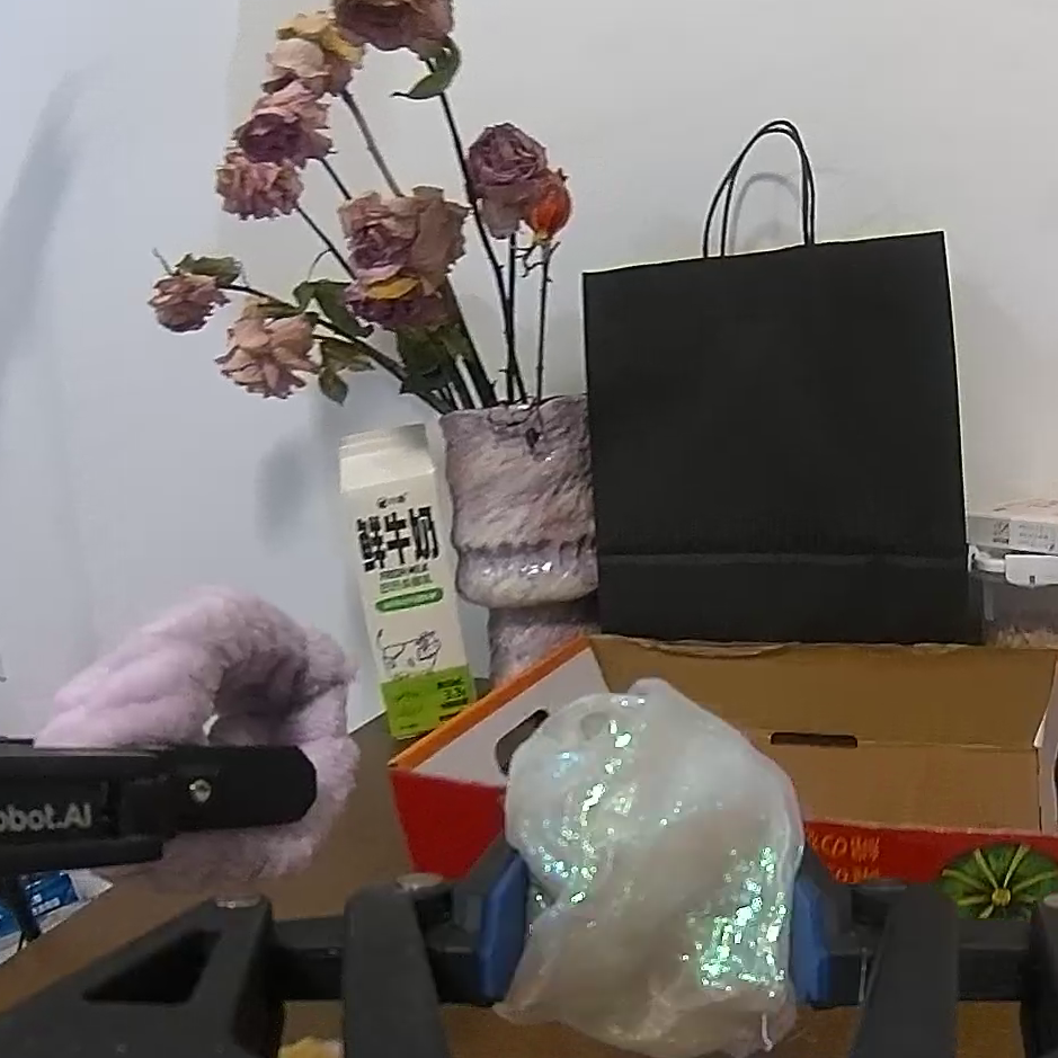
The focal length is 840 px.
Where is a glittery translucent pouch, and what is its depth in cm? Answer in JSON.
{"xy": [659, 835], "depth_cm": 11.7}
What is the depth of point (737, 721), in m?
0.565
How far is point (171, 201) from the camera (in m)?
0.772
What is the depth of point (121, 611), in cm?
99.8
